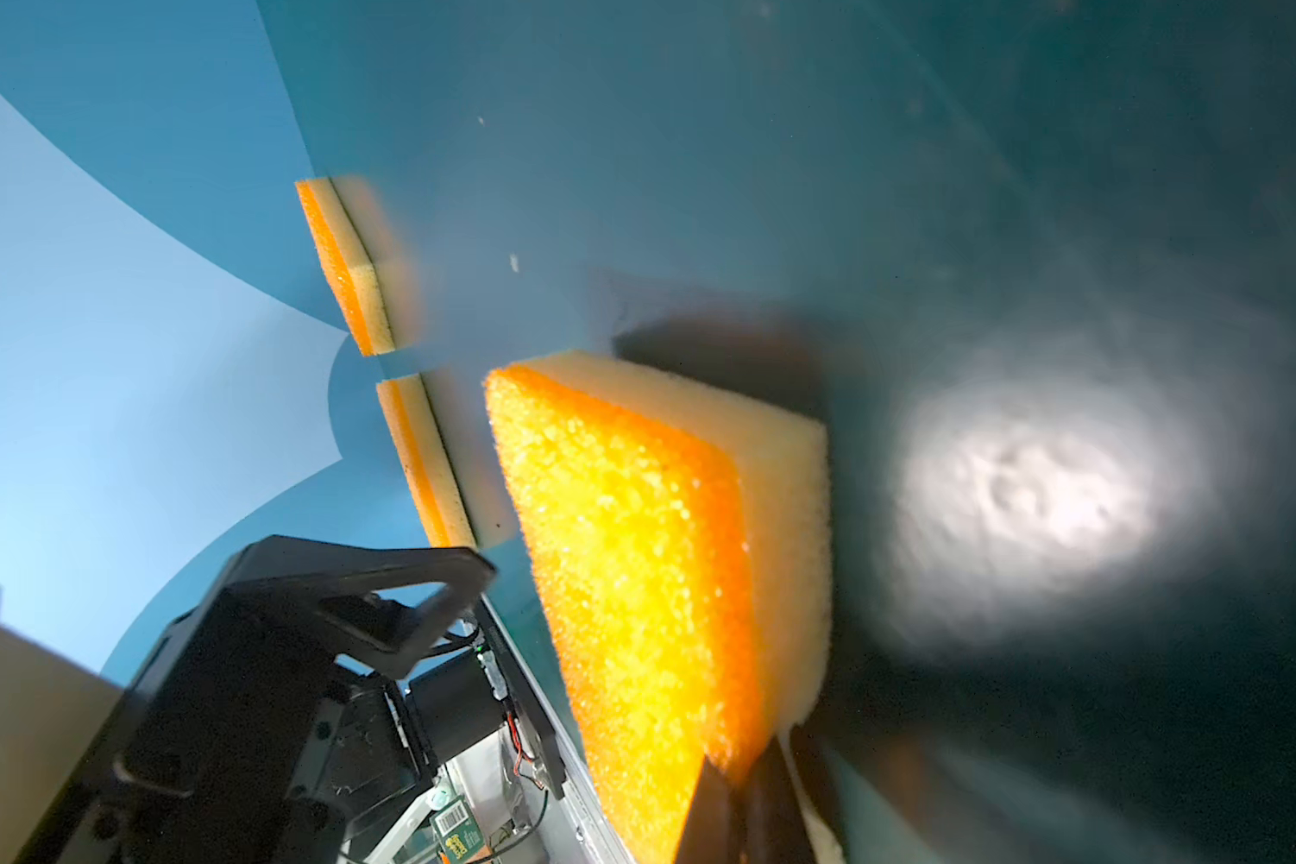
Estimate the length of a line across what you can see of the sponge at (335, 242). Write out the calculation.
Real size ~ 12.8 cm
Edges: (308, 180), (385, 352)
Size in pixels = sqrt((385 - 308)**2 + (352 - 180)**2) = 188 px
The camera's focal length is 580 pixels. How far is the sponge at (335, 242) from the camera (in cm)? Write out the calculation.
Depth = focal length * real size / size in pixels = 580 * 12.8 / 188 = 39.5 cm
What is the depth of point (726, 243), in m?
0.08
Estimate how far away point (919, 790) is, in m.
0.08
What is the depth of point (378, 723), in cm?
39.1
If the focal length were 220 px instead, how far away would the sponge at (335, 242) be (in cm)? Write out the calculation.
Depth = focal length * real size / size in pixels = 220 * 12.8 / 188 = 15.0 cm
